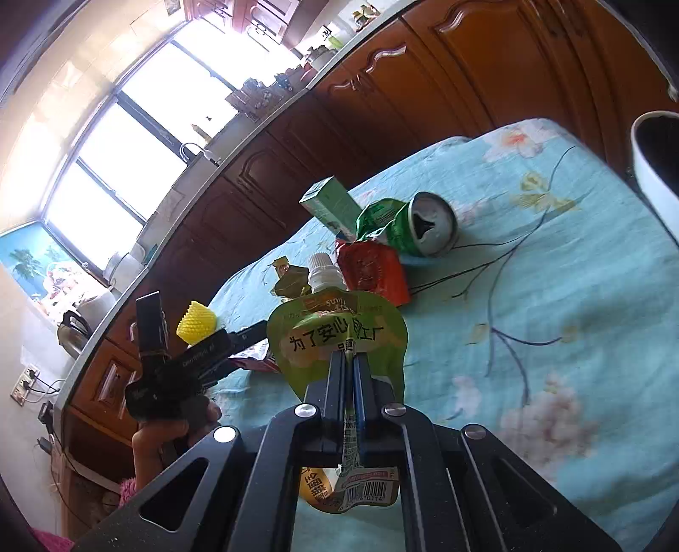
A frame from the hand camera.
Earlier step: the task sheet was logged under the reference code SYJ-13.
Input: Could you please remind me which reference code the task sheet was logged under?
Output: The task sheet was logged under SYJ-13.
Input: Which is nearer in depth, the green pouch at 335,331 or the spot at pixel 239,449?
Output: spot at pixel 239,449
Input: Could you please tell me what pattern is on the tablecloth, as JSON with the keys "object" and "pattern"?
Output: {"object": "tablecloth", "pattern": "flowers and branches"}
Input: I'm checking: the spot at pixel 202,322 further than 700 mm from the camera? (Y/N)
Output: N
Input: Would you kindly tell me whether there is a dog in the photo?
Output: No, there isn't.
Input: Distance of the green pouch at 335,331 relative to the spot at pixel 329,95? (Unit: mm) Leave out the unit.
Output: 1517
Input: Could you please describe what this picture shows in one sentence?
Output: A gripper holds a green pouch with a white cap over a table with a floral blue cloth and some crumpled packaging, in a kitchen with brown wooden cabinets and bright windows.
